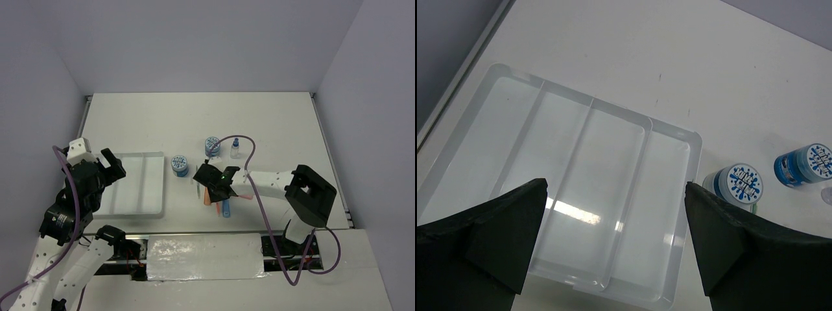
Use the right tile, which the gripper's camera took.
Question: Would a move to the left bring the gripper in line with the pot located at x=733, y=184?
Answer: No

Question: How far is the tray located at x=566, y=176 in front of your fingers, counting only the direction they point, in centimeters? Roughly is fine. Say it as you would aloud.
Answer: Fourteen centimetres

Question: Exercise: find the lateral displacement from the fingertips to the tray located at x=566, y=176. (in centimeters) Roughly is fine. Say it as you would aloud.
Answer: Eight centimetres left

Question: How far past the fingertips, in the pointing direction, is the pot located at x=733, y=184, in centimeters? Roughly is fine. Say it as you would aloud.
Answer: Twelve centimetres

